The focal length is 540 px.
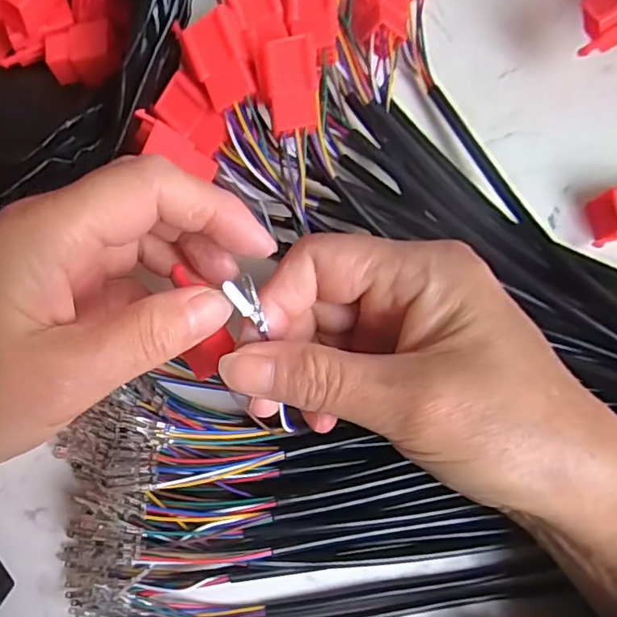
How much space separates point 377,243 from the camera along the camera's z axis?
0.604 ft

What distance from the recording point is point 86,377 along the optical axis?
147 mm

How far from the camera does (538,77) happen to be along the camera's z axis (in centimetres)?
30.3

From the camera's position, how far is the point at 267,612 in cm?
20.9

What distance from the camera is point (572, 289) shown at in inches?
9.95

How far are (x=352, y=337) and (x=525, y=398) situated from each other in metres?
0.063

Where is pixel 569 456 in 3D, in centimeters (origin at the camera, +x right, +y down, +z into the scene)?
(7.0, 4.3, 16.5)

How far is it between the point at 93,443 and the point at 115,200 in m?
0.104

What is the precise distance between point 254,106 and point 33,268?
0.375ft

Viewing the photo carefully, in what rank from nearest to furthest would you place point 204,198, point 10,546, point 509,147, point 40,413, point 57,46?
1. point 40,413
2. point 204,198
3. point 10,546
4. point 57,46
5. point 509,147

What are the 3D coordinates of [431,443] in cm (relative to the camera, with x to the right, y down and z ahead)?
(3.4, 4.0, 16.4)

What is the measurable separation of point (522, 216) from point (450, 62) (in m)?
0.085

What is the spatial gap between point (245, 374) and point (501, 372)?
72 mm

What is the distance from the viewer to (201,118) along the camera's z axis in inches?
9.07

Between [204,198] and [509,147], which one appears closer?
[204,198]

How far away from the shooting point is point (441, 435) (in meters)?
0.162

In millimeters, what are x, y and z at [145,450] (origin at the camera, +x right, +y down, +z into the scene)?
(-64, 56, 201)

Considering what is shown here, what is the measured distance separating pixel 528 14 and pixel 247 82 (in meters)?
0.157

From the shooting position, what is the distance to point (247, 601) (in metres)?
0.210

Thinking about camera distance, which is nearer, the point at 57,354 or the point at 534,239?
the point at 57,354

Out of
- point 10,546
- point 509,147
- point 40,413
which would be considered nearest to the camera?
point 40,413

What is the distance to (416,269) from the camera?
0.582ft

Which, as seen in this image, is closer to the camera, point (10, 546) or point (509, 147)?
point (10, 546)
